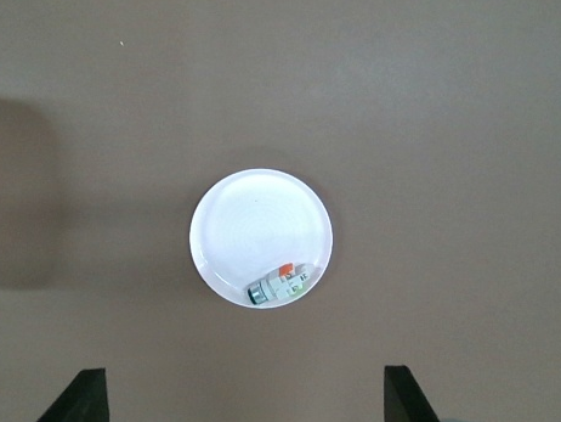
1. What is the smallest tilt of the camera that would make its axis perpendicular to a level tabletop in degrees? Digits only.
10
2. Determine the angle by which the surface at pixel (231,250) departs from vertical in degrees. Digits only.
87
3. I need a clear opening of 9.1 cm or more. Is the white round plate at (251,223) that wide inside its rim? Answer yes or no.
yes
